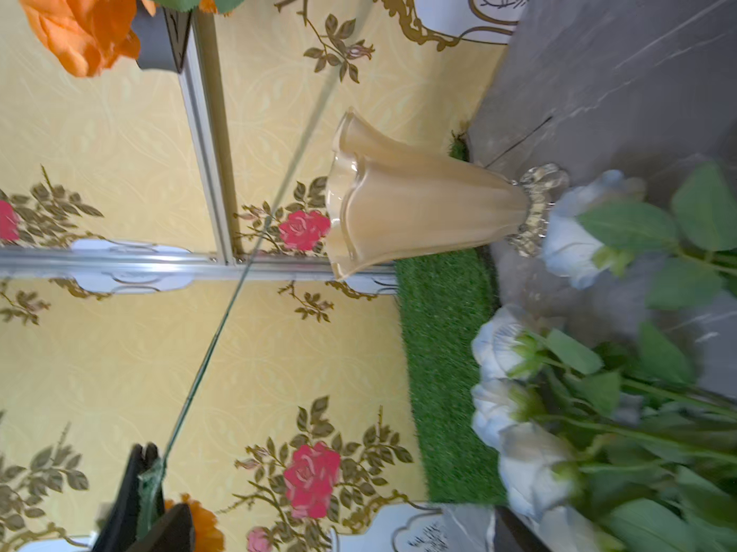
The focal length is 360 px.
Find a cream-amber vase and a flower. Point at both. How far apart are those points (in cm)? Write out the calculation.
Cream-amber vase: at (412, 202), depth ≈ 31.3 cm
Flower: at (313, 473), depth ≈ 69.1 cm
Gap across the image ≈ 38.9 cm
Depth gap = 69.1 − 31.3 = 37.8 cm
Straight-line distance = √(gap across the image² + depth gap²) = √(38.9² + 37.8²) = 54.2 cm
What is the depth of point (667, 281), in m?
0.251
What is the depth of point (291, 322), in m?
0.809
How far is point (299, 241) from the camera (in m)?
0.808
